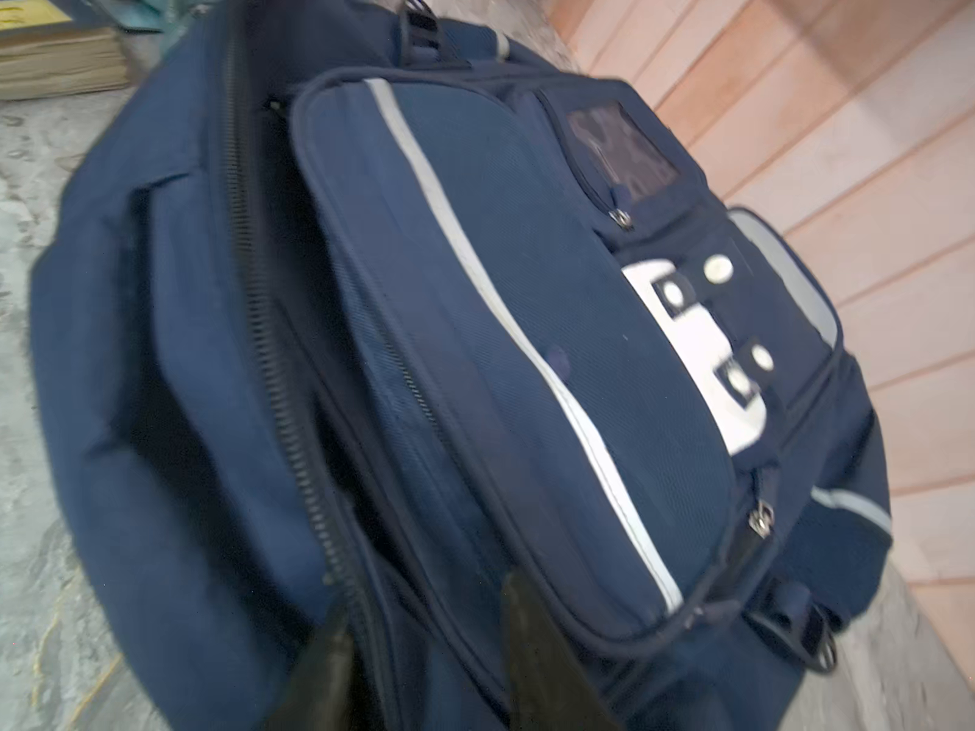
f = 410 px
Q: If you covered the half of the photo that does show the book at (0, 49), which half would stay visible, left or right?
A: Right
Q: If a marble started at the book at (0, 49) and rolled straight toward the right edge of the photo, would it cross the photo's centre line?
A: Yes
